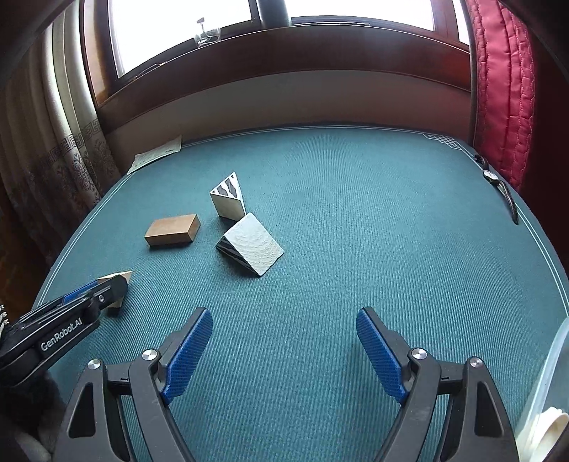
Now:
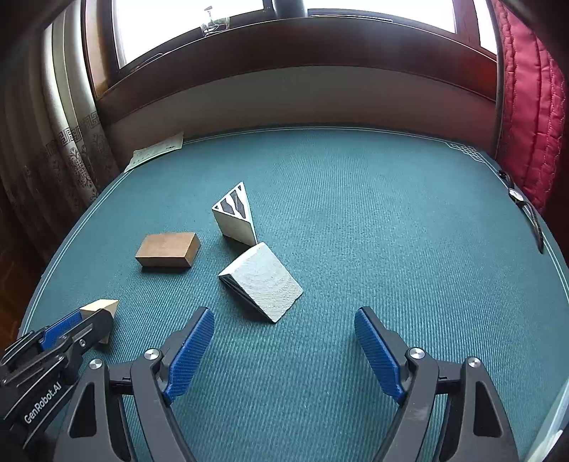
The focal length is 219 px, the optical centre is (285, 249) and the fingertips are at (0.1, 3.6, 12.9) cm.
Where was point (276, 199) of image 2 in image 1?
[263, 186]
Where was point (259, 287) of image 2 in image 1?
[247, 246]
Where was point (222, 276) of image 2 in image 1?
[218, 244]
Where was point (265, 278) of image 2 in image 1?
[252, 239]
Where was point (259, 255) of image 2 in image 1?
[247, 222]
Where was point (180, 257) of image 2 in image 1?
[183, 232]
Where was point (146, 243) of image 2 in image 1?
[153, 226]
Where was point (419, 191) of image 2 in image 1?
[397, 176]
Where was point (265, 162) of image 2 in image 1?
[254, 158]
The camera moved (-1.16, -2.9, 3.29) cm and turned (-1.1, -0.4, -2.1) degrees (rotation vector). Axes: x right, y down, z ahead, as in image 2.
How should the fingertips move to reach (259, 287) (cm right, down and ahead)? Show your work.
Match in image 1: (247, 246)
Lens distortion: small
Without the rotation = (247, 246) rotated by (1.1, 0.4, 2.1) degrees = (249, 240)
Disparity in y = 240 − 287 = -47 px
Pixels from centre = 240 − 249 = -9 px
Depth = (focal length × move down − pixels from centre × move ahead) ÷ disparity = (219 × (-2.9) − (-9) × 3.29) ÷ (-47) = (-635.1 − (-29.61)) ÷ (-47) = -605.49 ÷ (-47) = 12.9 cm
Right of the camera = (x − centre x) × depth ÷ focal length = (259 − 285) × 12.9 ÷ 219 = -1.5 cm
Down from the camera = (y − centre y) × depth ÷ focal length = (287 − 249) × 12.9 ÷ 219 = 2.2 cm
Offset = (right, down, depth) − fingertips = (-1.5, 2.2, 12.9) − (0.1, 3.6, 12.9) = (-1.6, -1.4, 0.0) cm
Between the fingers? maybe
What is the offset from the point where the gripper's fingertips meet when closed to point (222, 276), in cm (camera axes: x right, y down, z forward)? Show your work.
Match in image 1: (218, 244)
Lens distortion: small
Without the rotation = (218, 244) rotated by (1.1, 0.4, 2.1) degrees = (220, 237)
Disparity in y = 237 − 276 = -39 px
Pixels from centre = 237 − 249 = -12 px
Depth = (focal length × move down − pixels from centre × move ahead) ÷ disparity = (219 × (-2.9) − (-12) × 3.29) ÷ (-39) = (-635.1 − (-39.48)) ÷ (-39) = -595.62 ÷ (-39) = 15.3 cm
Right of the camera ≈ -4.6 cm
Down from the camera ≈ 2.0 cm
Offset = (right, down, depth) − fingertips = (-4.6, 2.0, 15.3) − (0.1, 3.6, 12.9) = (-4.7, -1.6, 2.4) cm
Between the fingers? no
